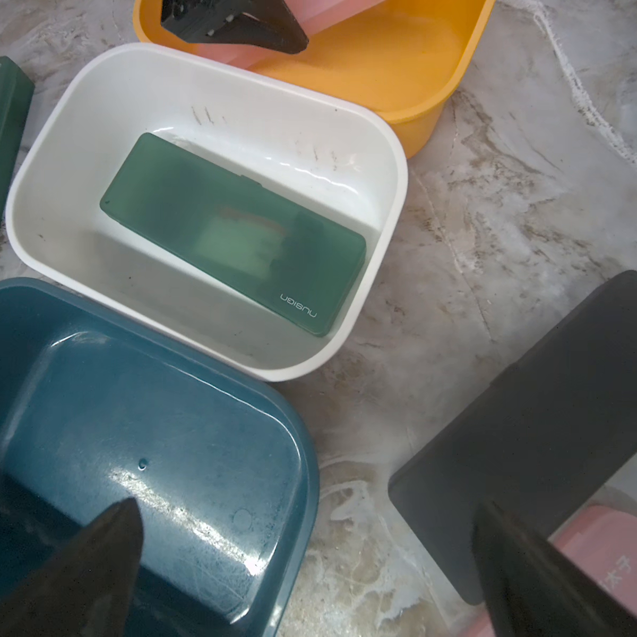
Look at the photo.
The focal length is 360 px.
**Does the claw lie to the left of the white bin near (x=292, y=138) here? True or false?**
false

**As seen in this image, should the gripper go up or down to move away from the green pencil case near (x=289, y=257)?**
down

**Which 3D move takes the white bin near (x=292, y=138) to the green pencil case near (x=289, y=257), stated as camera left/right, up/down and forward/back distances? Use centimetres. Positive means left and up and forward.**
[+0.2, -8.2, -1.5]

